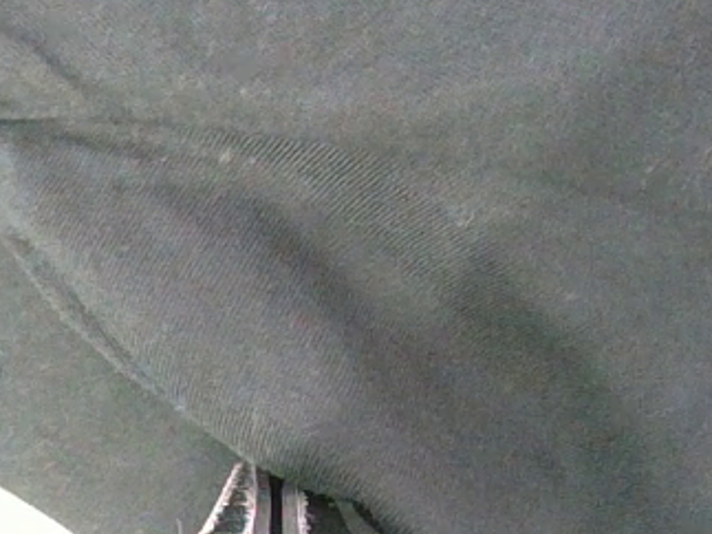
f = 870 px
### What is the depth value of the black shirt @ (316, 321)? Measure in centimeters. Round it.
14 centimetres

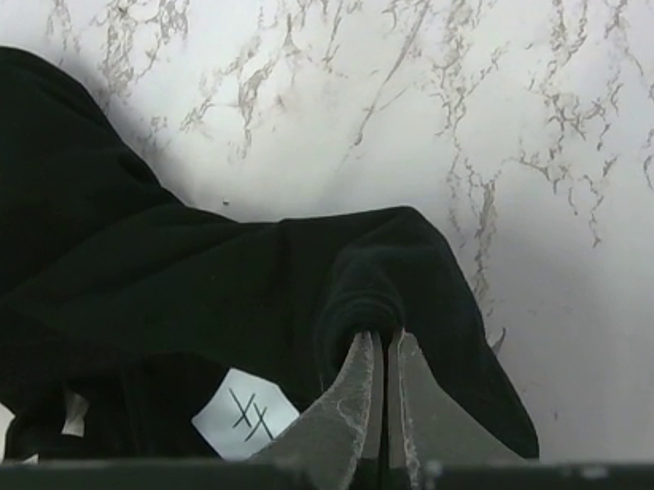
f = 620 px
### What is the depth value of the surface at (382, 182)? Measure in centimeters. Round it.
31 centimetres

